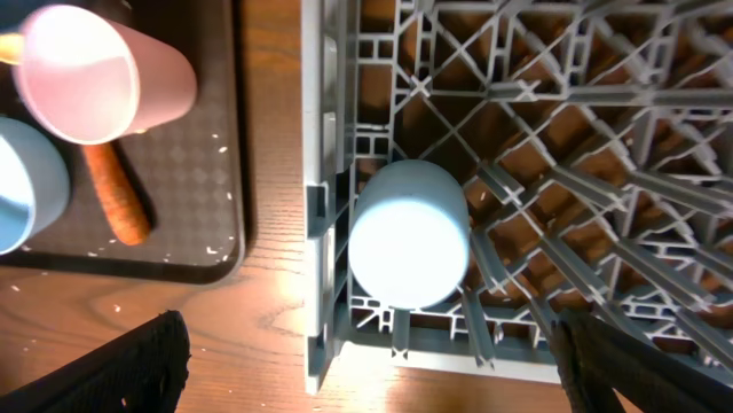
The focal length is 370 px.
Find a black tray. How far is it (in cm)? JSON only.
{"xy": [184, 176], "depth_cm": 31.5}
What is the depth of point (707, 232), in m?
0.259
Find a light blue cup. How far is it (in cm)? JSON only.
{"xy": [34, 173], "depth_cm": 29.4}
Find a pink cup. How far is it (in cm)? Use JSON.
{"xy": [105, 82], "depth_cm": 25.8}
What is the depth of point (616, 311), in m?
0.273
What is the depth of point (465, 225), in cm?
18.4
